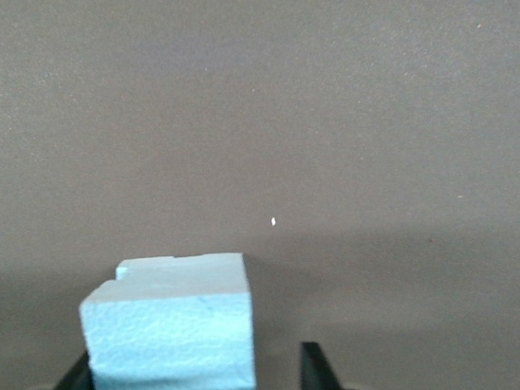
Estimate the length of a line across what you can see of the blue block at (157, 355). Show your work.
Actual size ≈ 5.6 cm
Endpoints: (90, 360), (253, 349)
Apparent size = sqrt((253 - 90)^2 + (360 - 349)^2) = 163 px
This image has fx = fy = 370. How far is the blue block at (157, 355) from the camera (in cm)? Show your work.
Distance = focal length * actual size / apparent size = 370 * 5.6 / 163 = 12.7 cm
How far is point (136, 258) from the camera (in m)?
0.186
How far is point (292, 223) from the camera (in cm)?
18.7
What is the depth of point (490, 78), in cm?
18.0
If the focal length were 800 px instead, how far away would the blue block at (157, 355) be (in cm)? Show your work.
Distance = focal length * actual size / apparent size = 800 * 5.6 / 163 = 27.5 cm
